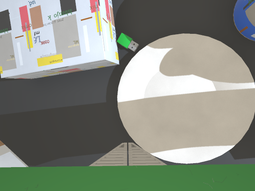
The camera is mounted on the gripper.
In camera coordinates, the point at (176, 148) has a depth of 210 millimetres.
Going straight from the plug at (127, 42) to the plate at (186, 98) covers 117 millimetres.
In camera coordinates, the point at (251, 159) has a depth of 198 millimetres.
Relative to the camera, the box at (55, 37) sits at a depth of 196 millimetres.
